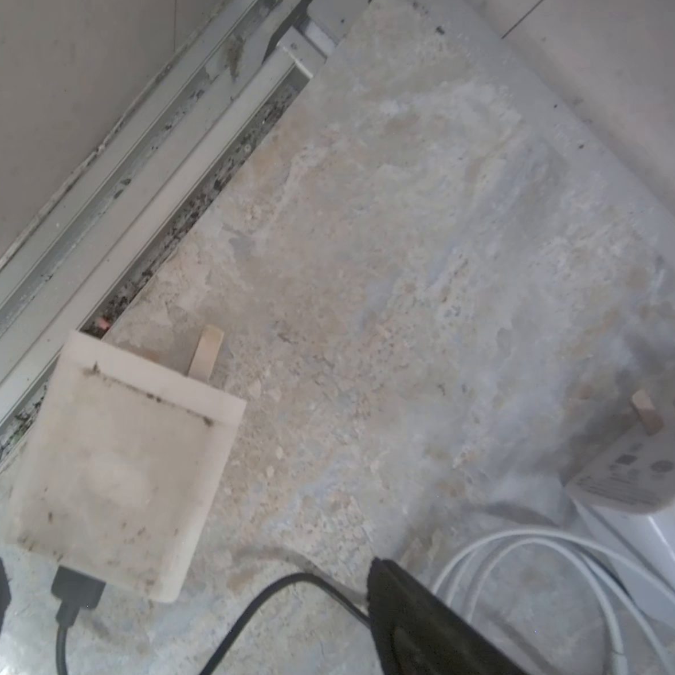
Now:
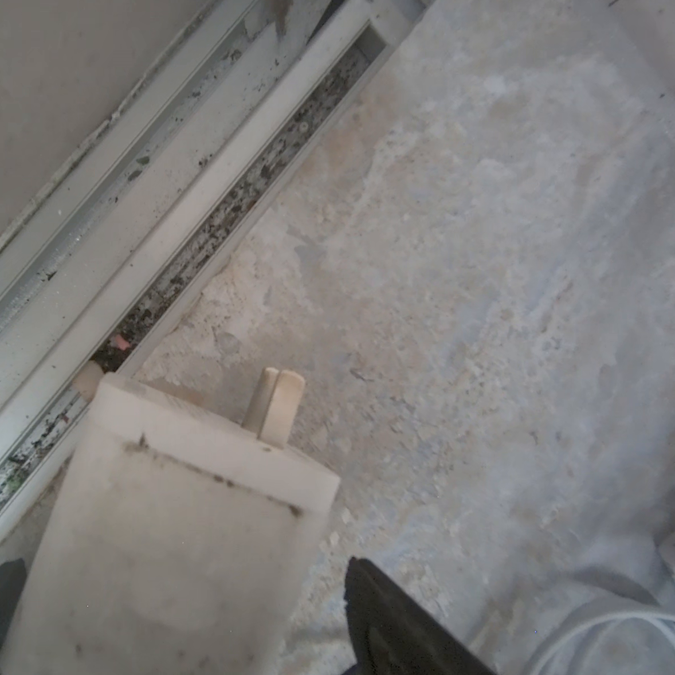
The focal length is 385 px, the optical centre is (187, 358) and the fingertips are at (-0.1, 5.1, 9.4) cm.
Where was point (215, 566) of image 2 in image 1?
[148, 460]
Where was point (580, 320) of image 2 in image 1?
[477, 291]
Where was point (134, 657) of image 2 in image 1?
[90, 524]
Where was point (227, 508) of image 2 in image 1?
[156, 417]
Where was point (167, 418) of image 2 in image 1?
[114, 352]
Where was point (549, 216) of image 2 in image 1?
[443, 208]
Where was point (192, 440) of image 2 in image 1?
[132, 368]
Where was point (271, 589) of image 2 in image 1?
[191, 480]
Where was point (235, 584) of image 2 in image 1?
[163, 474]
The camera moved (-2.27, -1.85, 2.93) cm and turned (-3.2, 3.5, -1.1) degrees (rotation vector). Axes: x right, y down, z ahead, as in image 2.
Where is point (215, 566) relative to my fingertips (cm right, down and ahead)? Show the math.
Match in image 1: (148, 460)
Lens distortion: small
Corrected for the turn = (148, 460) rotated by (3.2, -3.5, 1.1) degrees = (123, 437)
Parallax in y = 437 - 566 = -129 px
Pixels from centre = 437 - 358 = 79 px
Depth = (focal length × move down - pixels from centre × move ahead) / parallax = (385 × (-1.85) - 79 × 2.93) / (-129) = (-712.25 - 231.47) / (-129) = -943.72 / (-129) = 7.3 cm
Right of the camera ≈ 0.5 cm
Down from the camera ≈ 3.7 cm
From the fingertips = (right, down, depth) - fingertips = (0.5, 3.7, 7.3) - (-0.1, 5.1, 9.4) = (0.6, -1.4, -2.1) cm
Would the fingertips close on that exact spot? no
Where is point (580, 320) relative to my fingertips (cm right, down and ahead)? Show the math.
Match in image 1: (477, 291)
Lens distortion: small
Corrected for the turn = (477, 291) rotated by (3.2, -3.5, 1.1) degrees = (446, 277)
Parallax in x = 446 - 580 = -134 px
Pixels from centre = 446 - 187 = 259 px
Depth = (focal length × move right - pixels from centre × move ahead) / parallax = (385 × (-2.27) - 259 × 2.93) / (-134) = (-873.95 - 758.87) / (-134) = -1632.82 / (-134) = 12.2 cm
Right of the camera = (x - centre x) × depth / focal length = (580 - 187) × 12.2 / 385 = 12.5 cm
Down from the camera = (y - centre y) × depth / focal length = (320 - 358) × 12.2 / 385 = -1.2 cm
From the fingertips = (right, down, depth) - fingertips = (12.5, -1.2, 12.2) - (-0.1, 5.1, 9.4) = (12.6, -6.3, 2.8) cm
Would the fingertips close on that exact spot? no
